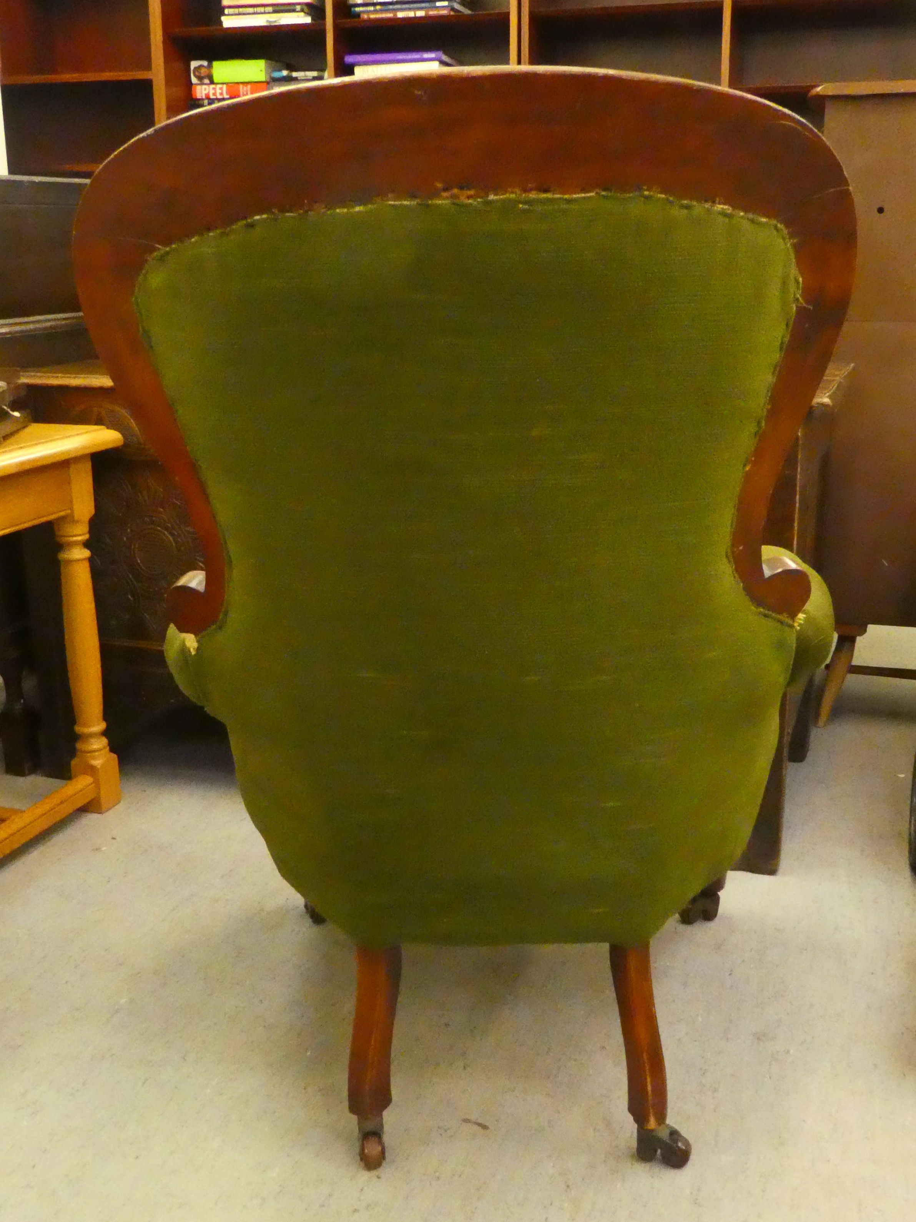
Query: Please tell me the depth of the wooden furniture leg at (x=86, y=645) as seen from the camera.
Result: 7.9 feet
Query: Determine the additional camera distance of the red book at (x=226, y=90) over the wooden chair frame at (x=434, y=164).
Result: 7.0 feet
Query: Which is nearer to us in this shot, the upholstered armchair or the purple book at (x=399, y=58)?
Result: The upholstered armchair
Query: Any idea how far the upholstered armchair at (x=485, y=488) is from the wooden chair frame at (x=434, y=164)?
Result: 1.0 feet
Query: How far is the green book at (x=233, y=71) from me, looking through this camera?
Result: 12.2 feet
